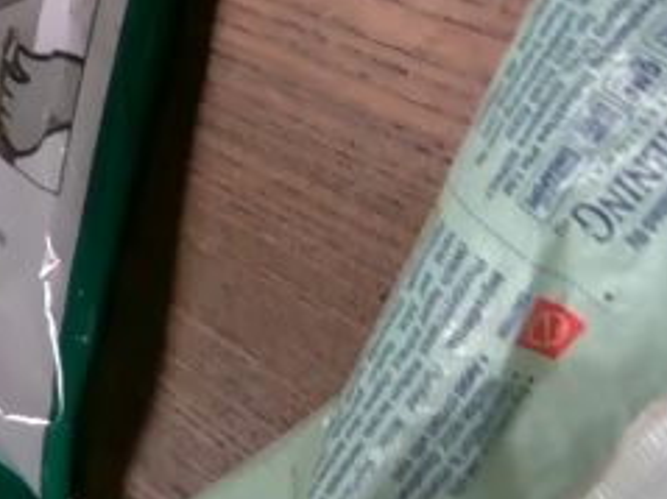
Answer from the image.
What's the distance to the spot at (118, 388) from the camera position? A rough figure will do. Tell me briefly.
Approximately 0.17 meters.

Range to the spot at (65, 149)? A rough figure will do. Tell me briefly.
About 0.15 meters.

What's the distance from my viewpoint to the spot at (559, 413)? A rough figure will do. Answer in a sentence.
It's 0.09 meters away.

